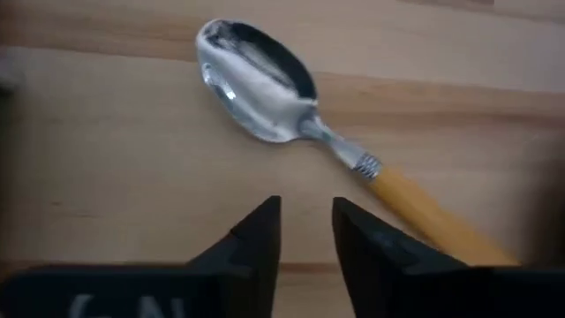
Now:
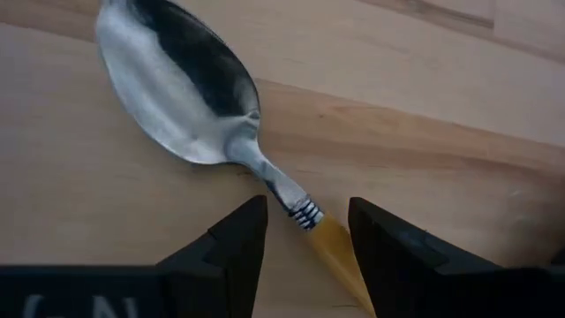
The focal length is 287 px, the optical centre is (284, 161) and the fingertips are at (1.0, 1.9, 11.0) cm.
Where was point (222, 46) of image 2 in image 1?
[287, 53]
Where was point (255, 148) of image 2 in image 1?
[319, 124]
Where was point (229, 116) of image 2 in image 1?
[298, 103]
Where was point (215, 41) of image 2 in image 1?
[283, 50]
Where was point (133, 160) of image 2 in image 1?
[224, 143]
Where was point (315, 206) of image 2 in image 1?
[375, 160]
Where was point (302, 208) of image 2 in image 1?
[364, 163]
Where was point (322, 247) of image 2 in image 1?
[383, 190]
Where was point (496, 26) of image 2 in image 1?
[495, 1]
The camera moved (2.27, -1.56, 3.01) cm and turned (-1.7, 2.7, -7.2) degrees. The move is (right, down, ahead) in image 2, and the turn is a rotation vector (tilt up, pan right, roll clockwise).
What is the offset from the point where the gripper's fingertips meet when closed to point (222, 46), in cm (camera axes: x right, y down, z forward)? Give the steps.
Match in image 1: (287, 53)
Lens distortion: small
Corrected for the turn = (287, 53) rotated by (1.7, -2.7, 7.2) degrees = (288, 44)
Shift in x = 288 - 222 = 66 px
Pixels from centre = 288 - 284 = 4 px
Depth = (focal length * move right - pixels from centre * move ahead) / shift = (287 * 2.27 - 4 * 3.01) / 66 = (651.49 - 12.04) / 66 = 639.45 / 66 = 9.7 cm
Right of the camera = (x - centre x) * depth / focal length = (222 - 284) * 9.7 / 287 = -2.1 cm
Down from the camera = (y - centre y) * depth / focal length = (46 - 161) * 9.7 / 287 = -3.9 cm
From the fingertips = (right, down, depth) - fingertips = (-2.1, -3.9, 9.7) - (1.0, 1.9, 11.0) = (-3.1, -5.8, -1.3) cm
Between the fingers? no
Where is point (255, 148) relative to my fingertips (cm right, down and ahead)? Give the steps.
Match in image 1: (319, 124)
Lens distortion: small
Corrected for the turn = (319, 124) rotated by (1.7, -2.7, 7.2) degrees = (310, 119)
Shift in x = 310 - 255 = 55 px
Pixels from centre = 310 - 284 = 26 px
Depth = (focal length * move right - pixels from centre * move ahead) / shift = (287 * 2.27 - 26 * 3.01) / 55 = (651.49 - 78.26) / 55 = 573.23 / 55 = 10.4 cm
Right of the camera = (x - centre x) * depth / focal length = (255 - 284) * 10.4 / 287 = -1.1 cm
Down from the camera = (y - centre y) * depth / focal length = (148 - 161) * 10.4 / 287 = -0.5 cm
From the fingertips = (right, down, depth) - fingertips = (-1.1, -0.5, 10.4) - (1.0, 1.9, 11.0) = (-2.1, -2.4, -0.6) cm
Between the fingers? no
